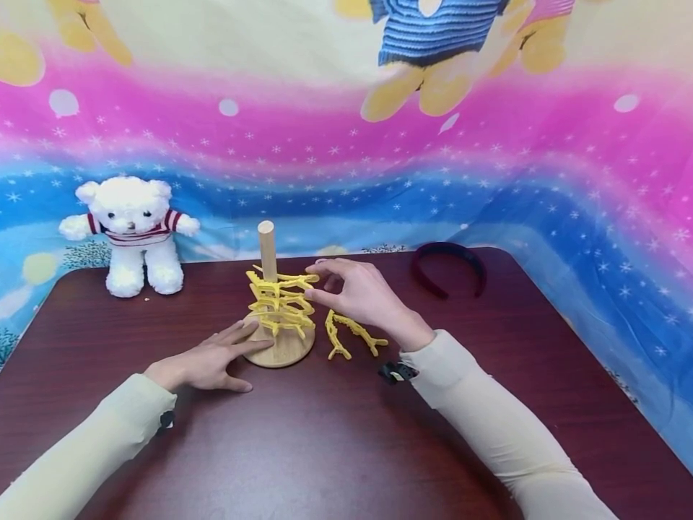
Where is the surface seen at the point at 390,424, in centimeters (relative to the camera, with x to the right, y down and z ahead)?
(6.3, 27.0, 51.3)

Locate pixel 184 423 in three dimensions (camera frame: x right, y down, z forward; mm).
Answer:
(-237, 268, 471)

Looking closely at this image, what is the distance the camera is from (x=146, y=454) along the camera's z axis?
0.436 m

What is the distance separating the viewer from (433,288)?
0.729 metres

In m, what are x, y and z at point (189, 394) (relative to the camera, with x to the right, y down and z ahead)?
(-0.247, 0.237, 0.506)

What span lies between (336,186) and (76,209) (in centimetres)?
48.6

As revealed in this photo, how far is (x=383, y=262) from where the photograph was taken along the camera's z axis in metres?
0.811

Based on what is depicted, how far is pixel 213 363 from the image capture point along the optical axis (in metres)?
0.464

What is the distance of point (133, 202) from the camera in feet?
1.673

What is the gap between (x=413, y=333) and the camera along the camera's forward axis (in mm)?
411

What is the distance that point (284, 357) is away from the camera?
1.820ft

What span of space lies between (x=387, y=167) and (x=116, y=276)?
1.840 feet

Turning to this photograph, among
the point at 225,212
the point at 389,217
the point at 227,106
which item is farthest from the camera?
the point at 389,217

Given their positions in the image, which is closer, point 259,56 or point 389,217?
point 259,56

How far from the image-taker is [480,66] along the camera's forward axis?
505 millimetres

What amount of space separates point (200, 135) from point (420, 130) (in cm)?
35.3

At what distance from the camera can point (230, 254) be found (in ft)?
2.371

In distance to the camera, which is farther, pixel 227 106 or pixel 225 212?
pixel 225 212

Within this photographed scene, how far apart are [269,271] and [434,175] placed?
0.421 meters

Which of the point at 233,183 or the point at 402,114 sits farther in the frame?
the point at 233,183

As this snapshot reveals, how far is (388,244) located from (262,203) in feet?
1.005

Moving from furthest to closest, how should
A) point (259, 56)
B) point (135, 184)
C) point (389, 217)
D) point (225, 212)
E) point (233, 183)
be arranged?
point (389, 217), point (225, 212), point (233, 183), point (135, 184), point (259, 56)

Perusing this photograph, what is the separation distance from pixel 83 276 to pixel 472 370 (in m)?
0.758
